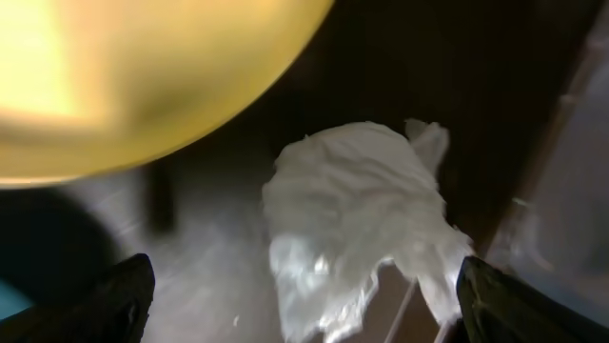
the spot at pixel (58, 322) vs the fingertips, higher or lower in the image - lower
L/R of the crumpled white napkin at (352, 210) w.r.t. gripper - right
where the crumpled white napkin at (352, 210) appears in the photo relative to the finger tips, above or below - above
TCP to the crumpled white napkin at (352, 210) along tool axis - 0.4 inches
